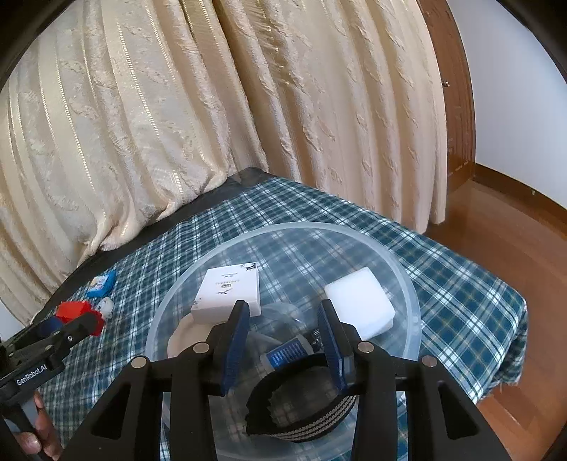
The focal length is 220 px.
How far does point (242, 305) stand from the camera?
0.367ft

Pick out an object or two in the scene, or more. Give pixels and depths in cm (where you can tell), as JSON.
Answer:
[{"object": "small blue-labelled bottle", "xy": [287, 353], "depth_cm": 13.6}, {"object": "white foam block", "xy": [360, 307], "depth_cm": 14.4}, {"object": "white box", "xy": [229, 294], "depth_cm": 17.7}, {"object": "brick", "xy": [73, 310]}, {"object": "black striped band", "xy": [301, 408]}, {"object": "wooden floor", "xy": [514, 248]}]

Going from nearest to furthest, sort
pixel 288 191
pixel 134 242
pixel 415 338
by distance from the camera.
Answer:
1. pixel 415 338
2. pixel 288 191
3. pixel 134 242

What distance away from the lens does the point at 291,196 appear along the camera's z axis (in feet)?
1.22

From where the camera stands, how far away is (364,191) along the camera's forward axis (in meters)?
0.87

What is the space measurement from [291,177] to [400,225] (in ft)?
1.46

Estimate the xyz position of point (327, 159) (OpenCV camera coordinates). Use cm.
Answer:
(15.5, -32.7, 74.0)

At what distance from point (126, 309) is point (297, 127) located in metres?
0.61

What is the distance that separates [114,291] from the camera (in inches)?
12.01

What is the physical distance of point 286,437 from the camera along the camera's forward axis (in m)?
0.09

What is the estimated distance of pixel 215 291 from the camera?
0.606ft

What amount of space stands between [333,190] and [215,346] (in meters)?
0.81

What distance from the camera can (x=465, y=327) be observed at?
0.386 feet

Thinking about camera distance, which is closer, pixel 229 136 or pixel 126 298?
pixel 126 298

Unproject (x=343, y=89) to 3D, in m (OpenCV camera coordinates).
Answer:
(0.209, -0.570, 0.608)

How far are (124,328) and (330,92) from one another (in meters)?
0.85

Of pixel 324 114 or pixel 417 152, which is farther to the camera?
pixel 417 152

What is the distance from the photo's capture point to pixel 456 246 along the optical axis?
3.358ft
